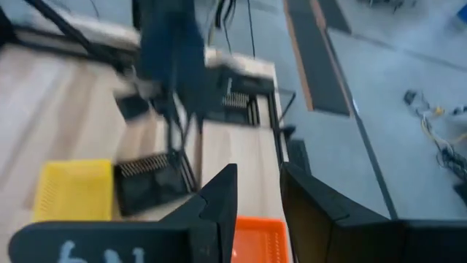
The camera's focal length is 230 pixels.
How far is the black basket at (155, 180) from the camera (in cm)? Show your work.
True size: about 11.6 cm
Edge pixels: (148, 156), (159, 204)
Size in pixels = sqrt((159 - 148)^2 + (204 - 156)^2) = 49 px
Depth = focal length * true size / size in pixels = 230 * 11.6 / 49 = 54.4 cm
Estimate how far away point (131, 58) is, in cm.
69.6
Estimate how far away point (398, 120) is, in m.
2.462
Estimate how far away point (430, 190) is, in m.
2.036
